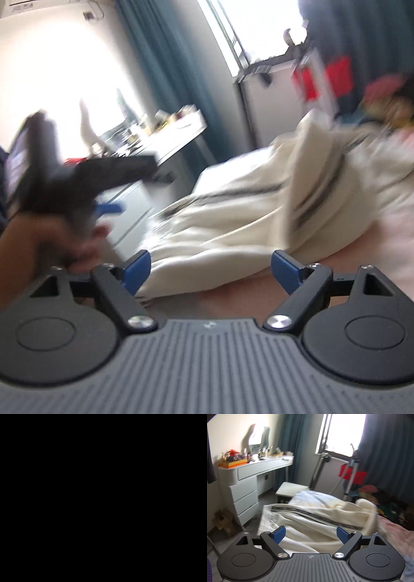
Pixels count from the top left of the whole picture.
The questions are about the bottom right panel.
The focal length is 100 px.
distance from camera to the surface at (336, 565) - 52mm
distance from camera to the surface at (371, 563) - 47mm
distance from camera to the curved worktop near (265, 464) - 995mm
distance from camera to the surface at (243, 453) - 838mm
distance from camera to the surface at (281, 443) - 1507mm
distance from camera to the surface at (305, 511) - 466mm
